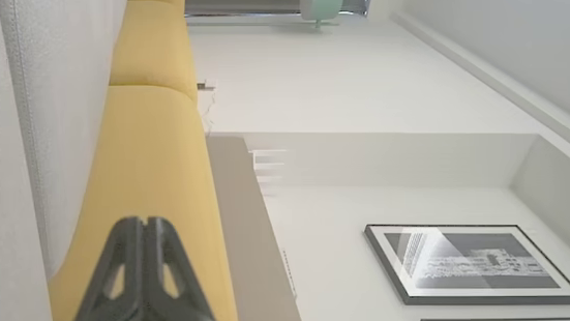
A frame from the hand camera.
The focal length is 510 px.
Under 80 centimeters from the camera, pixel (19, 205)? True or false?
true
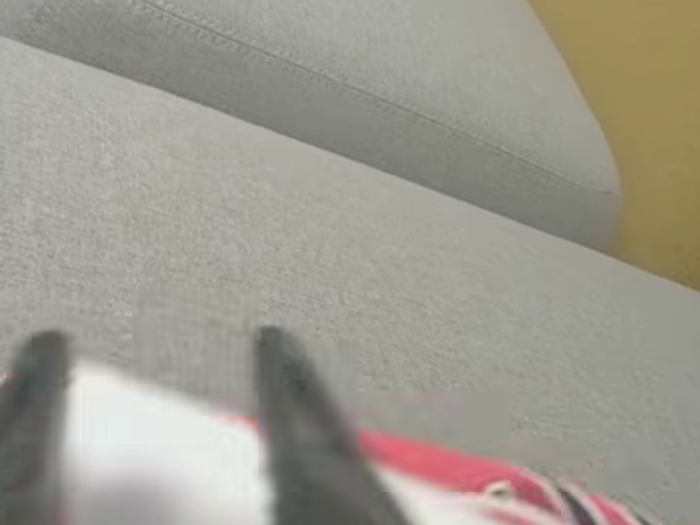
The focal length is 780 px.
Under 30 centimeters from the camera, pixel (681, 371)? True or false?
false
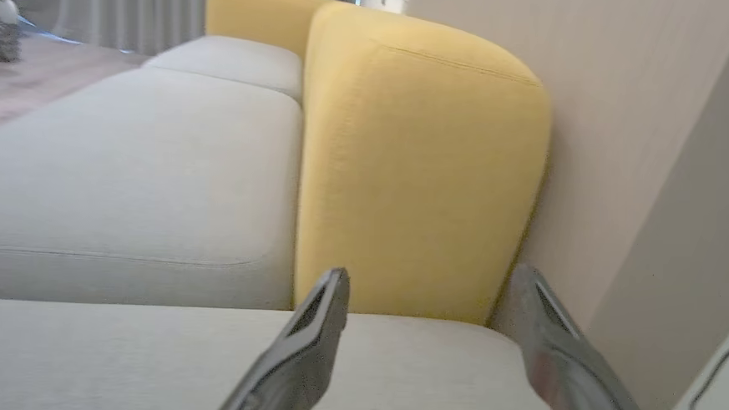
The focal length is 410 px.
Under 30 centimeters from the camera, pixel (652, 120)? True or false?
false
